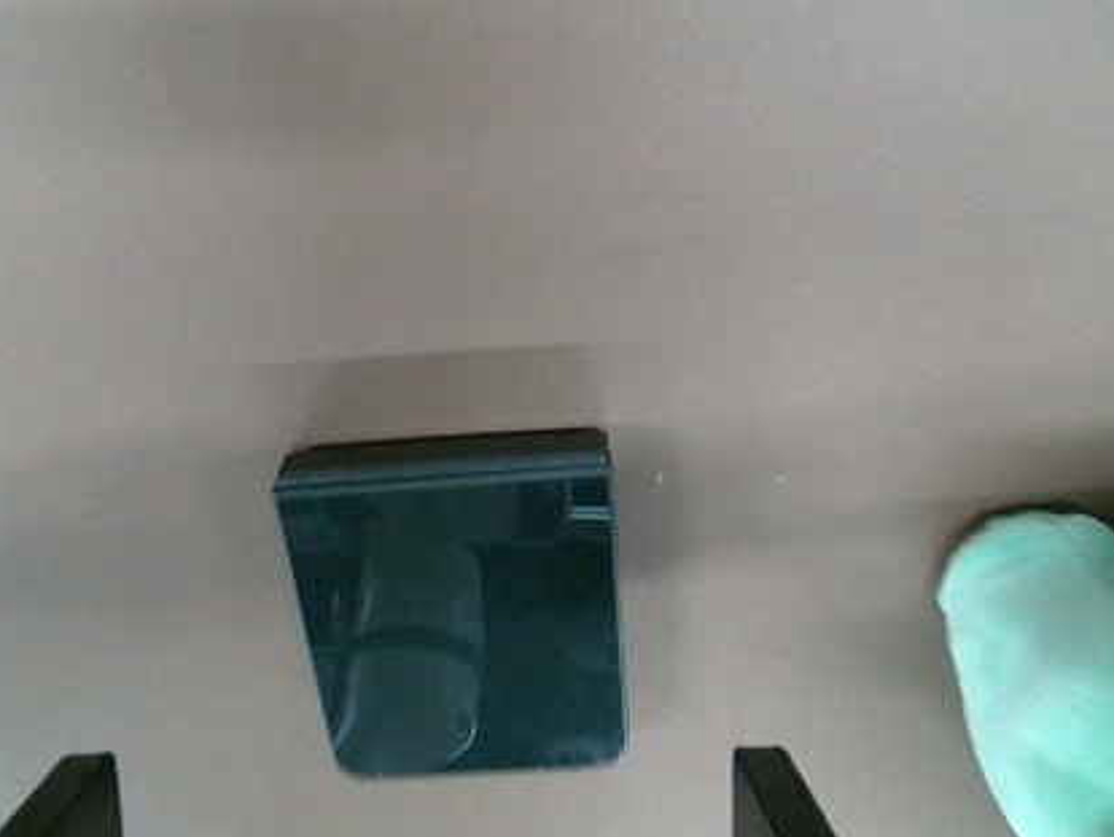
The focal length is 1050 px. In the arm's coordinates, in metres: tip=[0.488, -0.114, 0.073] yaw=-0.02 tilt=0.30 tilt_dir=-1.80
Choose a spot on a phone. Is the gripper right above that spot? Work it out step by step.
Phone: pixel (450, 598)
Going straight down, the gripper lands at: (462, 540)
Offset right in the picture ≈ -0.003 m
Offset up in the picture ≈ -0.016 m
Picture right, in the arm's axes = (cos(yaw), sin(yaw)) = (cos(-0.02), sin(-0.02)) = (1.000, -0.020)
Picture up, in the arm's axes = (-sin(yaw), cos(yaw)) = (0.020, 1.000)
Move = offset right × picture right + offset up × picture up = -0.003 × (1.000, -0.020) + (-0.016) × (0.020, 1.000) = (-0.003, -0.016) m
Goal = tip + move = (0.488, -0.114) + (-0.003, -0.016) = (0.485, -0.130) m
Distance to move = √((-0.003)² + (-0.016)²) = 0.016 m
Lined up (within 0.02 m)? 0.016 < 0.02, so yes
